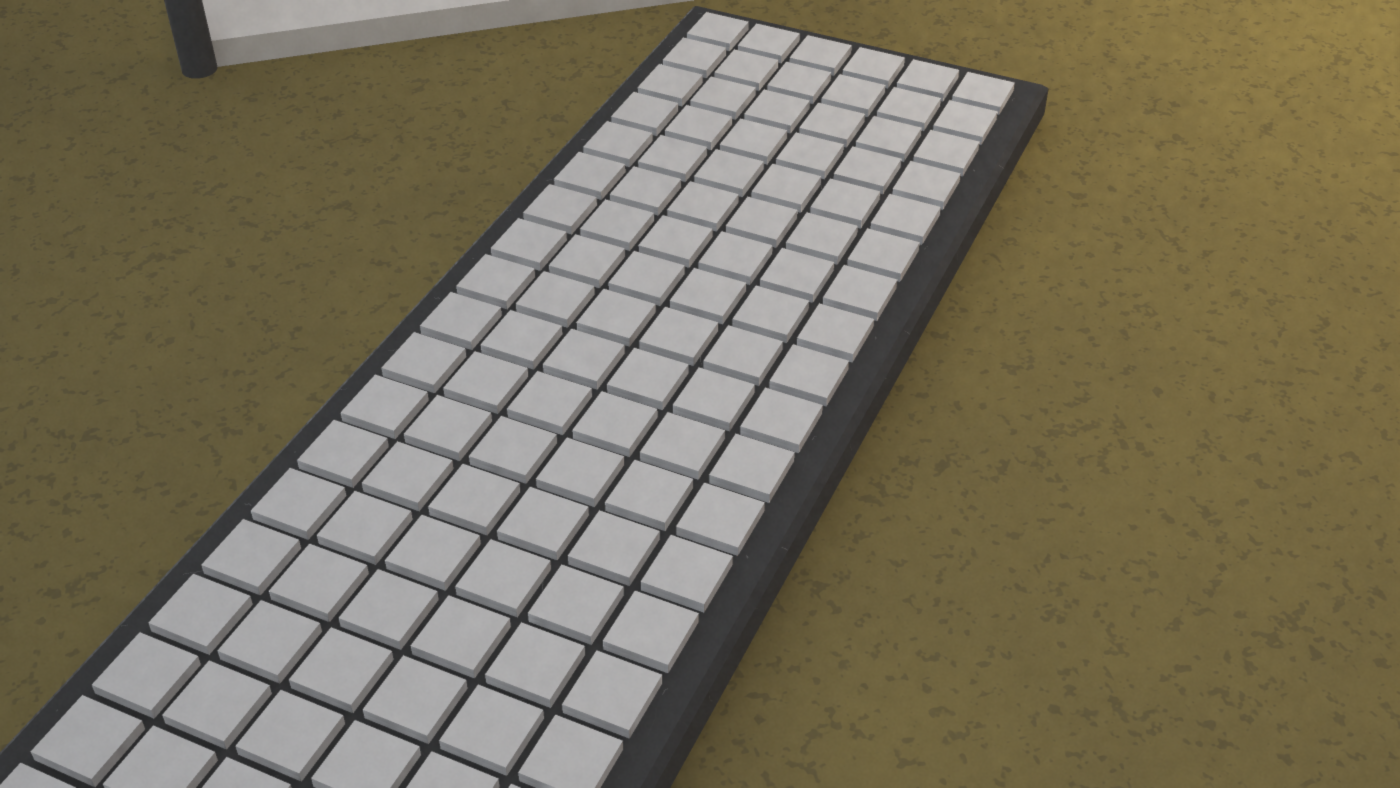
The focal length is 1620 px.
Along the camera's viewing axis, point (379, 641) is 14.3 inches out.
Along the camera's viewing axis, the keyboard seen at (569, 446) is 16.0 inches out.
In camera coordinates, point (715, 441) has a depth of 16.0 inches.
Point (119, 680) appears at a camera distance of 13.8 inches.
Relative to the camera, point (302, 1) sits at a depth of 23.0 inches.
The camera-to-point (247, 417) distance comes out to 17.2 inches.
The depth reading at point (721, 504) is 15.4 inches.
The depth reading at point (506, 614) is 14.5 inches.
